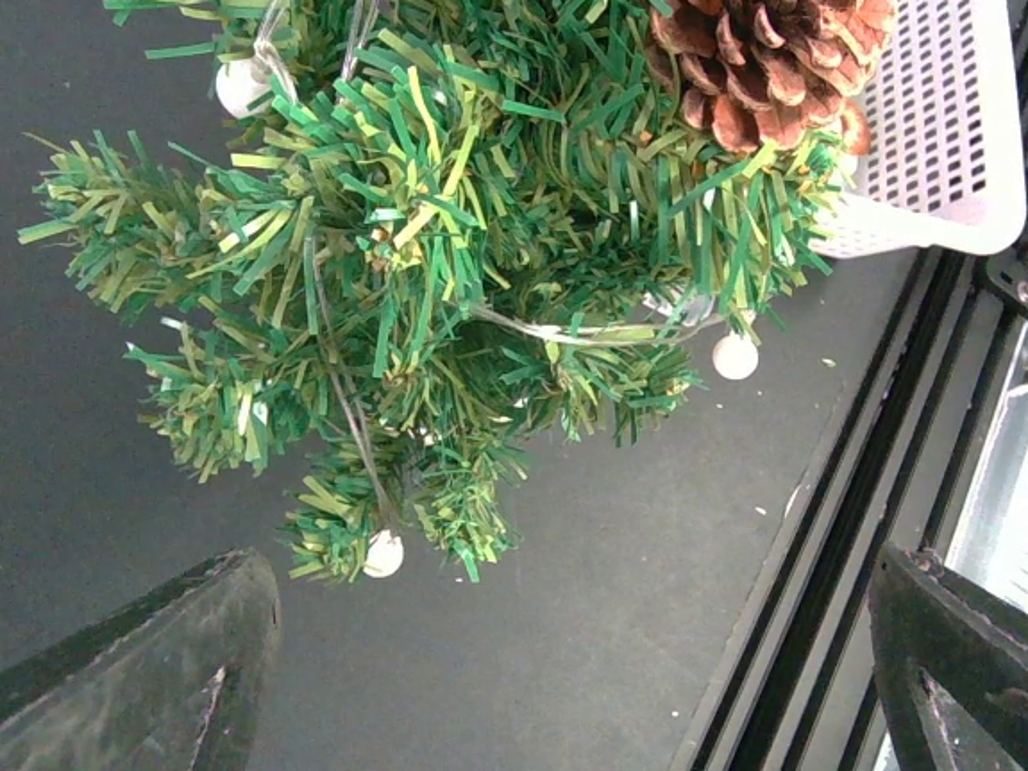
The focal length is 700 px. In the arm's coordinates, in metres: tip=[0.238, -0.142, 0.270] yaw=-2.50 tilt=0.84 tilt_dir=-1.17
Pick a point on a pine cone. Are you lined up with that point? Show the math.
Pine cone: pixel (776, 33)
Where the gripper would land if lowered vertically: (438, 604)
Offset right in the image ≈ 0.025 m
Offset up in the image ≈ 0.082 m
Image right, in the arm's axes = (cos(yaw), sin(yaw)) = (cos(-2.50), sin(-2.50)) = (-0.801, -0.598)
Image up, in the arm's axes = (-sin(yaw), cos(yaw)) = (0.598, -0.801)
Move = offset right × image right + offset up × image up = 0.025 × (-0.801, -0.598) + 0.082 × (0.598, -0.801) = (0.029, -0.081) m
Goal = tip + move = (0.238, -0.142) + (0.029, -0.081) = (0.267, -0.223) m
Length of the move = √(0.029² + (-0.081)²) = 0.086 m
Lined up (within 0.02 m)? 0.086 ≥ 0.02, so no
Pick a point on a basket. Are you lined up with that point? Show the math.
Basket: pixel (939, 181)
Where the gripper would land if lowered vertically: (438, 604)
Offset right in the image ≈ 0.264 m
Offset up in the image ≈ 0.233 m
Image right, in the arm's axes = (cos(yaw), sin(yaw)) = (cos(-2.50), sin(-2.50)) = (-0.801, -0.598)
Image up, in the arm's axes = (-sin(yaw), cos(yaw)) = (0.598, -0.801)
Move = offset right × image right + offset up × image up = 0.264 × (-0.801, -0.598) + 0.233 × (0.598, -0.801) = (-0.072, -0.345) m
Goal = tip + move = (0.238, -0.142) + (-0.072, -0.345) = (0.166, -0.487) m
Length of the move = √((-0.072)² + (-0.345)²) = 0.352 m
Lined up (within 0.02 m)? 0.352 ≥ 0.02, so no
